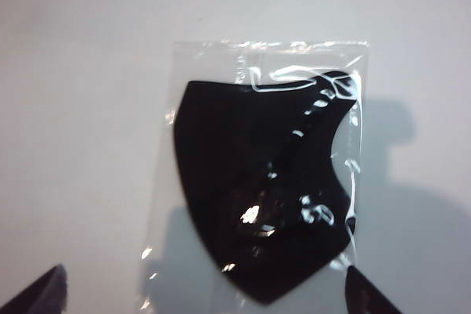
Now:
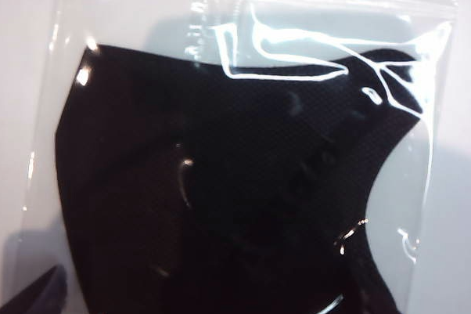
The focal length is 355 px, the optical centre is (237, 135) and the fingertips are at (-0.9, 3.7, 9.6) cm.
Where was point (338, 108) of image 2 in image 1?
[312, 100]
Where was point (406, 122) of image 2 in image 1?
[347, 105]
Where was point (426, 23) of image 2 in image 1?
[353, 56]
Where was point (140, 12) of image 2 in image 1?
[213, 63]
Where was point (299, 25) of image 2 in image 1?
[291, 63]
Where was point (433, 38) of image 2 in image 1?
[357, 63]
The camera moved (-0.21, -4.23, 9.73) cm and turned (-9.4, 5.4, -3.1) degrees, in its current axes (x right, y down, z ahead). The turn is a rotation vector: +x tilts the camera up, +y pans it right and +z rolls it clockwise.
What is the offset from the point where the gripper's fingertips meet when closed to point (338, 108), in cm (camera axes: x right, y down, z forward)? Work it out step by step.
Same point in image 1: (312, 100)
Lens distortion: small
With the camera's turn undone = (312, 100) rotated by (9.4, -5.4, 3.1) degrees = (283, 44)
Parallax in y = 44 - 108 = -64 px
Pixels from centre = 44 - 135 = -91 px
Depth = (focal length * move down - pixels from centre * move ahead) / parallax = (355 * (-4.23) - (-91) * 9.73) / (-64) = (-1501.65 - (-885.43)) / (-64) = -616.22 / (-64) = 9.6 cm
Right of the camera = (x - centre x) * depth / focal length = (338 - 237) * 9.6 / 355 = 2.7 cm
Down from the camera = (y - centre y) * depth / focal length = (108 - 135) * 9.6 / 355 = -0.7 cm
Offset = (right, down, depth) - fingertips = (2.7, -0.7, 9.6) - (-0.9, 3.7, 9.6) = (3.6, -4.4, 0.0) cm
Between the fingers? no
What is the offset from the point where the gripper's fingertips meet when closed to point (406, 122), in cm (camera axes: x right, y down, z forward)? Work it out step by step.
Same point in image 1: (347, 105)
Lens distortion: small
With the camera's turn undone = (347, 105) rotated by (9.4, -5.4, 3.1) degrees = (317, 52)
Parallax in x = 317 - 406 = -89 px
Pixels from centre = 317 - 237 = 80 px
Depth = (focal length * move right - pixels from centre * move ahead) / parallax = (355 * (-0.21) - 80 * 9.73) / (-89) = (-74.55 - 778.4) / (-89) = -852.95 / (-89) = 9.6 cm
Right of the camera = (x - centre x) * depth / focal length = (406 - 237) * 9.6 / 355 = 4.6 cm
Down from the camera = (y - centre y) * depth / focal length = (122 - 135) * 9.6 / 355 = -0.4 cm
Offset = (right, down, depth) - fingertips = (4.6, -0.4, 9.6) - (-0.9, 3.7, 9.6) = (5.5, -4.1, 0.0) cm
Between the fingers? no
